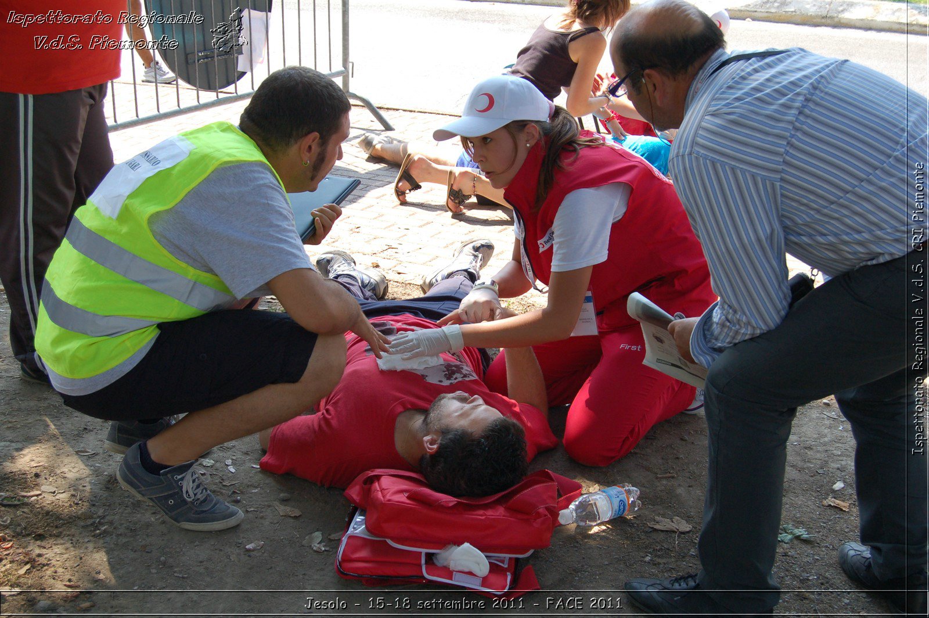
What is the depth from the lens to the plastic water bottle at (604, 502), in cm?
263.9
